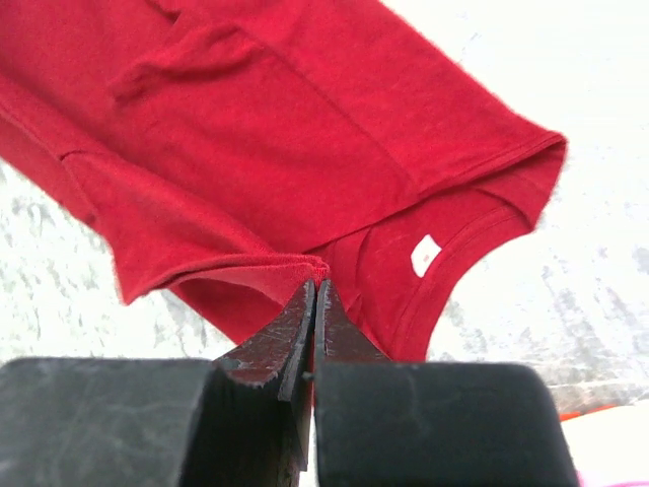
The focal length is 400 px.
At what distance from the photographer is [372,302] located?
0.994 ft

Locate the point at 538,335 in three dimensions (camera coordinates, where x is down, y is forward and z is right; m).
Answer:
(0.071, 0.299, 0.156)

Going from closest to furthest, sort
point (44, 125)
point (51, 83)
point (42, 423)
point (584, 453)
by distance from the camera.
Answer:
point (42, 423)
point (584, 453)
point (44, 125)
point (51, 83)

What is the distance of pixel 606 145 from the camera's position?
0.292 m

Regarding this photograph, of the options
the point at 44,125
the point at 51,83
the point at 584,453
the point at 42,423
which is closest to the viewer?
the point at 42,423

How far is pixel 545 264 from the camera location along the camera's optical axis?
29.7cm

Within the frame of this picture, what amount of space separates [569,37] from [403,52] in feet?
0.404

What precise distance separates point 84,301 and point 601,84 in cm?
43.3

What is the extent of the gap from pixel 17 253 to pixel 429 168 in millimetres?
334

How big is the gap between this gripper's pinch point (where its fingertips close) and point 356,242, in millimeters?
153

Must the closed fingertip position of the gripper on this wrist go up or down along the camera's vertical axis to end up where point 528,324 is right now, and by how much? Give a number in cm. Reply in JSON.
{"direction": "down", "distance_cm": 4.4}

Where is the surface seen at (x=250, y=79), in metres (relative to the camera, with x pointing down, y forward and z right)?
(-0.122, 0.300, -0.062)

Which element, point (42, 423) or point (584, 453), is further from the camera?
point (584, 453)

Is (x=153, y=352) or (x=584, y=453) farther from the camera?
(x=153, y=352)

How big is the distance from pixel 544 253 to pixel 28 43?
43.0 centimetres

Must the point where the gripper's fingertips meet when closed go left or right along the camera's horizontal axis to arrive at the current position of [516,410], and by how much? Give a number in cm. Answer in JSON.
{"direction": "right", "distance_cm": 2.0}

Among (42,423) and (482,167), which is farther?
(482,167)

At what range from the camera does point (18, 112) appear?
0.940 ft

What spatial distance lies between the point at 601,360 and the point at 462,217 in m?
0.151

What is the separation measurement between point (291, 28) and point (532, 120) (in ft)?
0.632

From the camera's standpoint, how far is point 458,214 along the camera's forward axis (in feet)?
0.975

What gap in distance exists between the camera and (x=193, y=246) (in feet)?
0.836

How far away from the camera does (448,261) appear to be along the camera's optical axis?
299 millimetres

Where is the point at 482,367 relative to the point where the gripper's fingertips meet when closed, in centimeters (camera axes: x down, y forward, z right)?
(-0.8, -11.6, 1.8)

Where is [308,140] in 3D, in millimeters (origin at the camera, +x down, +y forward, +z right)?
(-76, 299, -18)

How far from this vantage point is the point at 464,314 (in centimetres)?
30.2

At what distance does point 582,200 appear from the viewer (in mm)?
294
